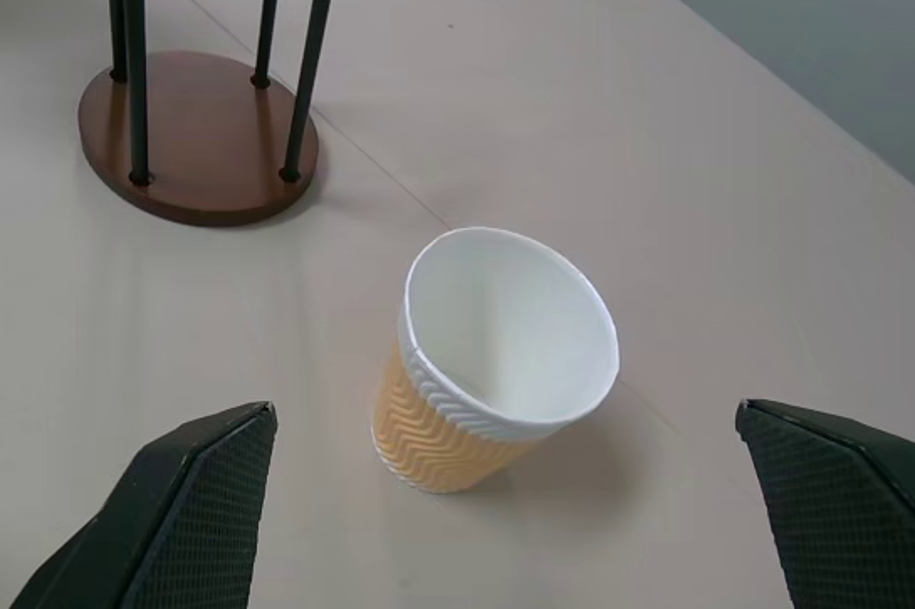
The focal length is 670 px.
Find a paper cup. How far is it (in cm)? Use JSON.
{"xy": [506, 354], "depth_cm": 25.5}
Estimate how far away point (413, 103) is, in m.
0.384
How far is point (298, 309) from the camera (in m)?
0.284
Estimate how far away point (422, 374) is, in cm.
19.5
